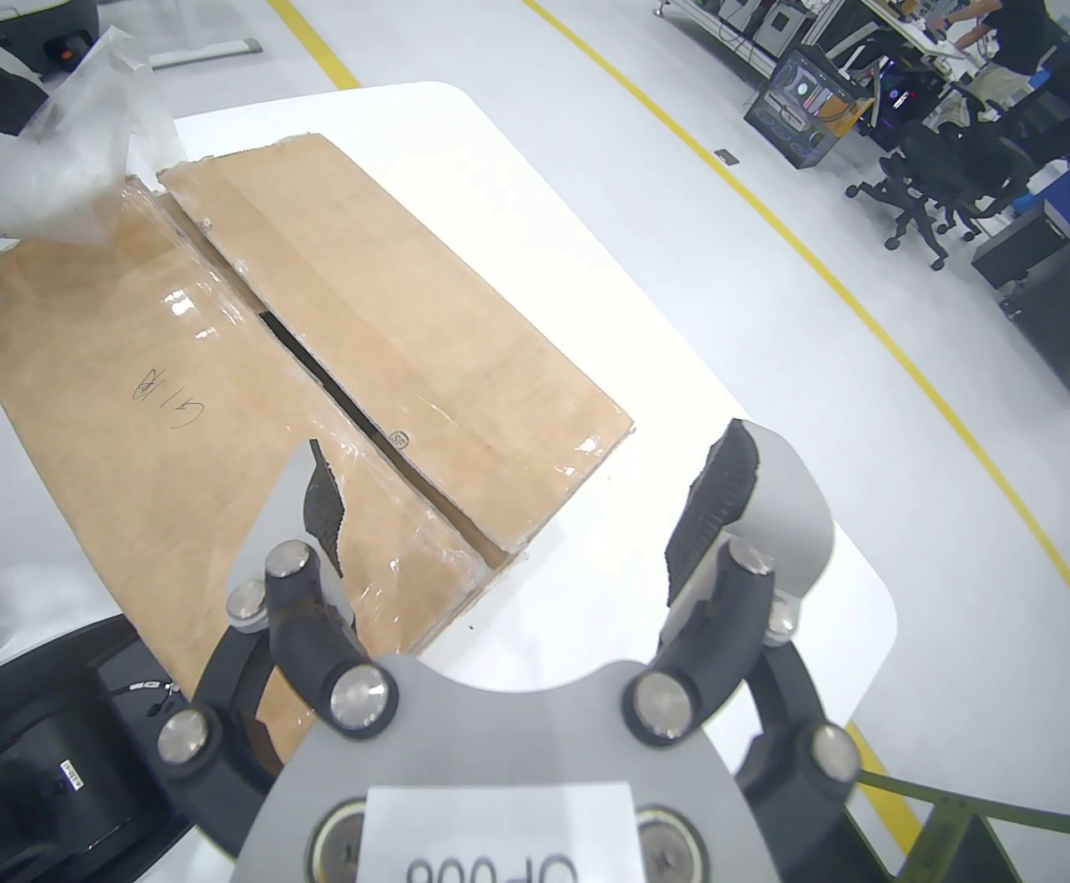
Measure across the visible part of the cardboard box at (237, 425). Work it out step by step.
Actual size ≈ 24.9 cm
Edge pixels: (98, 573), (424, 228)
Size in pixels = √((424 − 98)² + (573 − 228)²) = 475 px
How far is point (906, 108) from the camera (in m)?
2.408
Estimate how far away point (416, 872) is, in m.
0.043
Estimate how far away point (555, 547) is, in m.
0.368
